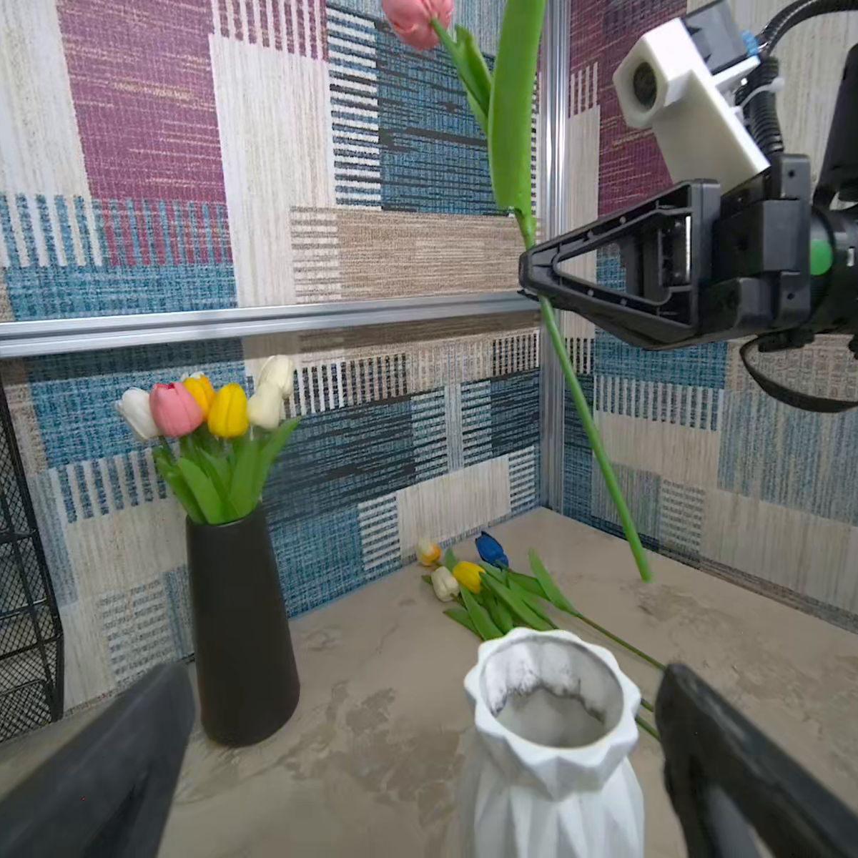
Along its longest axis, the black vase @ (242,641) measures 8 inches.
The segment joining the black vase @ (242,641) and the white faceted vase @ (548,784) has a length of 14 inches.
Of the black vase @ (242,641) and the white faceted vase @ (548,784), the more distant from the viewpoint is the black vase.
